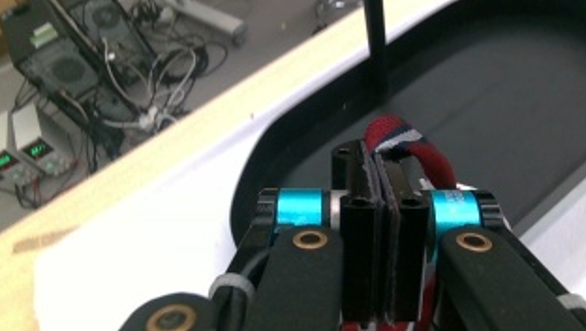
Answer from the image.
The nearer to the camera, of pixel (74, 96) and pixel (233, 0), is pixel (74, 96).
The scene depth at pixel (494, 260) is 64 mm.
Relative to the camera, pixel (14, 53) sits at a depth of 1210 mm.
Measured in 3D, the distance from pixel (233, 0) to pixel (14, 53) is 855 mm.
